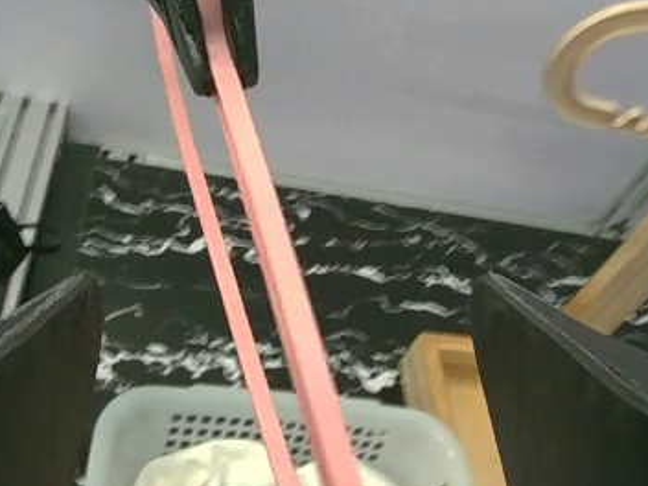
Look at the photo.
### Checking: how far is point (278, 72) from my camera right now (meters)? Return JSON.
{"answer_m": 0.781}

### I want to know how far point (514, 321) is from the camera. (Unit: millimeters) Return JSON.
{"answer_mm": 115}

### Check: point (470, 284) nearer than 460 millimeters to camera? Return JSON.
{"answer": false}

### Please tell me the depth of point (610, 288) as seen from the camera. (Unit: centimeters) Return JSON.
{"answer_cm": 59.0}

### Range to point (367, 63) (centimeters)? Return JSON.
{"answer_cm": 78.1}

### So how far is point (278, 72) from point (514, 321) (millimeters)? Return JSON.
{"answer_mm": 700}

